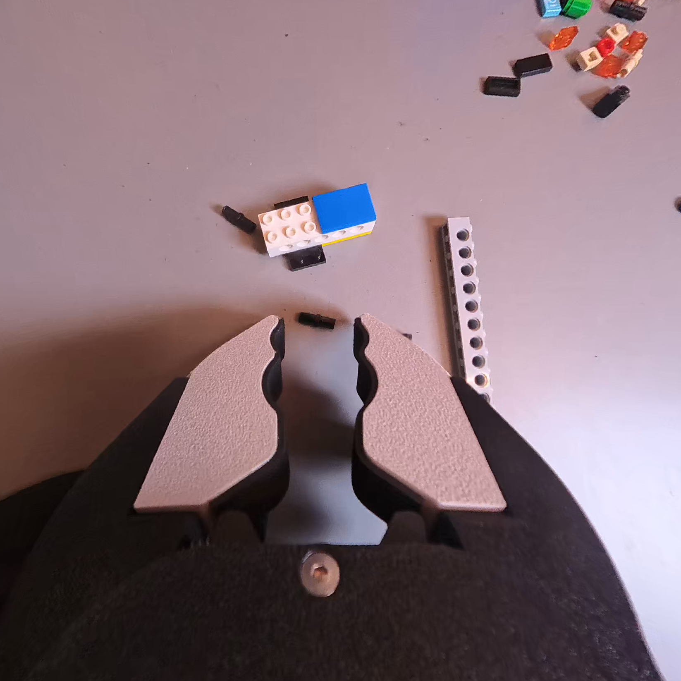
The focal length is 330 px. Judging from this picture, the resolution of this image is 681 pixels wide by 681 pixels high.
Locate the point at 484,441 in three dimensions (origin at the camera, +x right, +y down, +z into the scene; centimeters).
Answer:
(3.2, 2.3, 7.7)

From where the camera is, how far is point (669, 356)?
16.1cm

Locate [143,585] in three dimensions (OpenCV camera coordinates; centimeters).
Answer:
(-2.9, 3.5, 4.6)

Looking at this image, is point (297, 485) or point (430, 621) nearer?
point (430, 621)

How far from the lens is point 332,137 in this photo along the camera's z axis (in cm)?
16.0

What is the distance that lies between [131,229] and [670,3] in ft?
0.958

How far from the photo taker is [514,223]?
0.163 metres

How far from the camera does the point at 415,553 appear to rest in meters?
0.053

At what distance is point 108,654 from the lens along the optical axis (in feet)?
0.132

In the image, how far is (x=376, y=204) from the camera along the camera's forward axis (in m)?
0.159

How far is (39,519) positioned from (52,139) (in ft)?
0.550

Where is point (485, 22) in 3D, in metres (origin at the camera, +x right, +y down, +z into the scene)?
(0.072, -0.160, 0.172)

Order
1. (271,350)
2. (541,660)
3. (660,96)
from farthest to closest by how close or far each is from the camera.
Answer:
(660,96) → (271,350) → (541,660)

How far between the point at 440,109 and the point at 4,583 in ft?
0.879

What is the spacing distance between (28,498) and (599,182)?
0.286m

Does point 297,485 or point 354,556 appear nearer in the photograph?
point 354,556

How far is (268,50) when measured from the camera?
0.532ft

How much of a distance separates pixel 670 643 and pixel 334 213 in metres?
0.227

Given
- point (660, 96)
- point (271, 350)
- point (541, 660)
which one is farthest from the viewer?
point (660, 96)

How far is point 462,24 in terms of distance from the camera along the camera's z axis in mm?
171

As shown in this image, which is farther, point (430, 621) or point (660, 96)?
point (660, 96)

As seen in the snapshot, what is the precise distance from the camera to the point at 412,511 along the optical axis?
0.066 metres

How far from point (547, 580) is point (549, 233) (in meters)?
0.155
